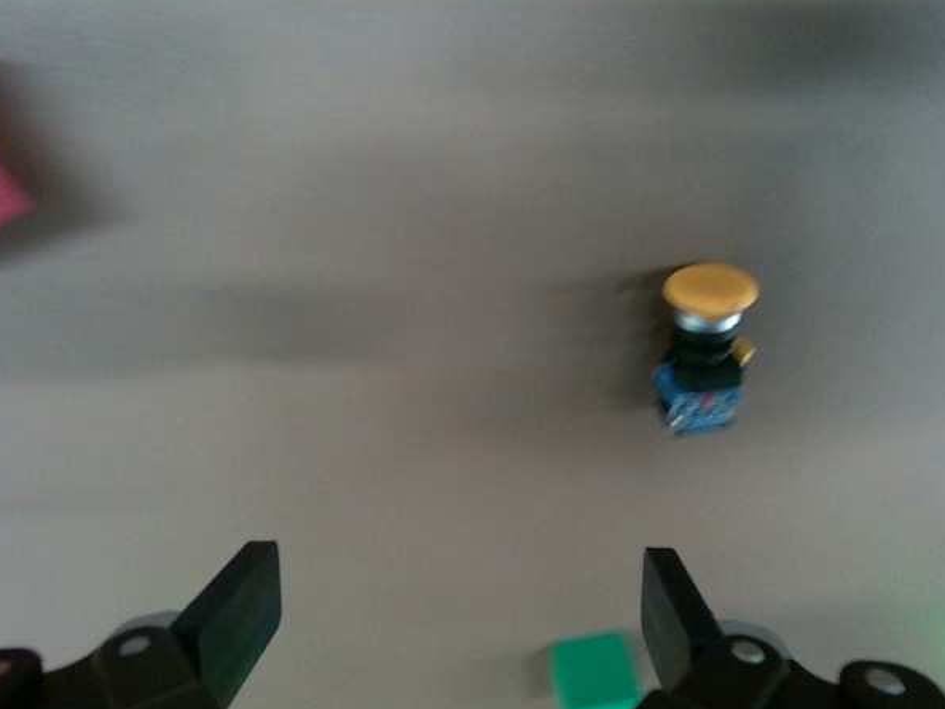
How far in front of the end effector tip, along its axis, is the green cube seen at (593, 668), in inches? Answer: About 9.0 inches
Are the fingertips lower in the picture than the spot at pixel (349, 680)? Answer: No
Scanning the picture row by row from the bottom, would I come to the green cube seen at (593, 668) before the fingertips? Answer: Yes
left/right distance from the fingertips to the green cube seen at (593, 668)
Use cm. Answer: 7.1 centimeters to the right
